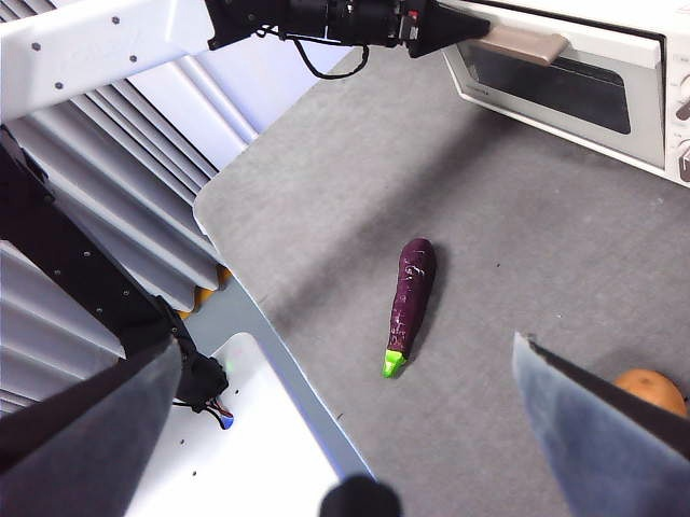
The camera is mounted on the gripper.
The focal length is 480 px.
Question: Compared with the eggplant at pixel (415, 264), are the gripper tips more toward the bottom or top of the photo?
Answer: The gripper tips are closer to the bottom edge than the eggplant at pixel (415, 264).

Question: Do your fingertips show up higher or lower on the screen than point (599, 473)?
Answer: The fingertips are higher in the 2D image.

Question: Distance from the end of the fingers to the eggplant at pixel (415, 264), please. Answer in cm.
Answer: The eggplant at pixel (415, 264) is 43.1 centimeters away.

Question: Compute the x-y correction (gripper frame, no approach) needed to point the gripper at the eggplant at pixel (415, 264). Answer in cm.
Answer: It's 7.2 centimeters right and 13.8 centimeters down in the gripper's frame.

